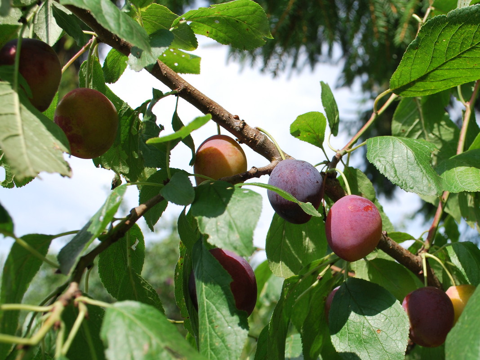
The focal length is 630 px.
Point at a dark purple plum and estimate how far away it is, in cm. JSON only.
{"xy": [237, 282], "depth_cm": 33.8}
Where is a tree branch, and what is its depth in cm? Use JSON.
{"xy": [238, 132], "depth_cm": 38.4}
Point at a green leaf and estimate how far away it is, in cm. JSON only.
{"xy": [184, 290], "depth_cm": 34.2}
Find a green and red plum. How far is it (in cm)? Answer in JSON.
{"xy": [87, 122], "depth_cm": 34.9}
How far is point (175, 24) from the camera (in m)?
0.389
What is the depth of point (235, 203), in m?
0.294
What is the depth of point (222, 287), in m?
0.302
